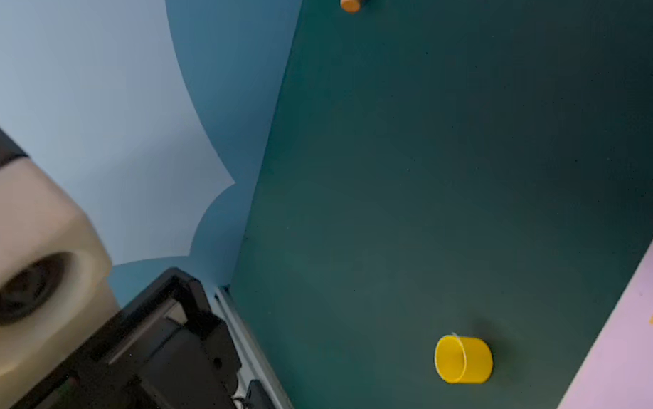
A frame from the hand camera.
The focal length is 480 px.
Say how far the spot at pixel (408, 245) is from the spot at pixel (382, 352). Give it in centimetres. ~8.5 cm.
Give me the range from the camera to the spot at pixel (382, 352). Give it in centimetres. ~40.3 cm.
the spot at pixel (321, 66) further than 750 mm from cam No.
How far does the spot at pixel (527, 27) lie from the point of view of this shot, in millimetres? ~331 mm.
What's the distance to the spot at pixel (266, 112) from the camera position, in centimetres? ~68.7 cm.
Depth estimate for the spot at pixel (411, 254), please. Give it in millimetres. ~392 mm.
